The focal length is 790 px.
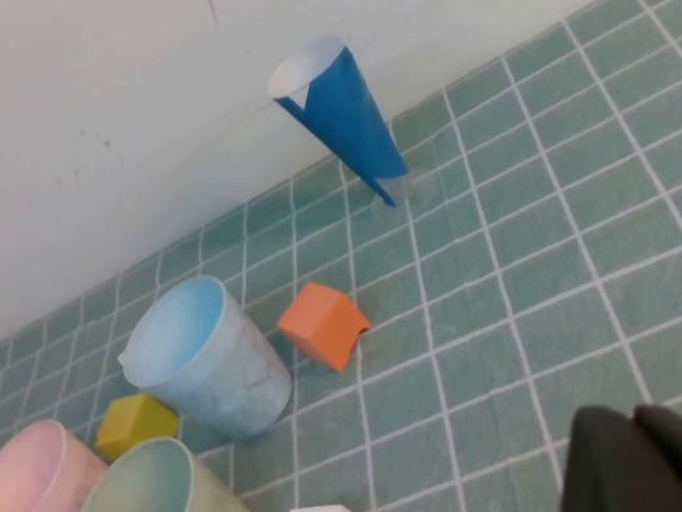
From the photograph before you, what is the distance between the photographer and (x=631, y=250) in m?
0.428

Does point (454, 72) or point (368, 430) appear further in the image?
point (454, 72)

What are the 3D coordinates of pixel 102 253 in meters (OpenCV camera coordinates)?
(-0.209, -0.002, 0.684)

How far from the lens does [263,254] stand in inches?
23.73

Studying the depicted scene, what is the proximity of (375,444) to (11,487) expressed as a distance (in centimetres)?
21.4

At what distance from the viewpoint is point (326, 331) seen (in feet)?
1.523

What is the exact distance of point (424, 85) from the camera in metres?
0.608

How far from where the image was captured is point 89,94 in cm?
57.8

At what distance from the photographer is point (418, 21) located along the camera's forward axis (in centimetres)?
57.4

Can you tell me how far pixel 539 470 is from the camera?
0.380 m

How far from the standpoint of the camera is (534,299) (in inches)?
17.36

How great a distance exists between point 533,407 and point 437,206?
6.69 inches

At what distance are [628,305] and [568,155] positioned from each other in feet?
0.398

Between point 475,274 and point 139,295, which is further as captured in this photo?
point 139,295

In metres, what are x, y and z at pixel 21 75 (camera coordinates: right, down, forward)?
(-0.230, -0.130, 0.561)

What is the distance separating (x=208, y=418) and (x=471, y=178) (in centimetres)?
22.9
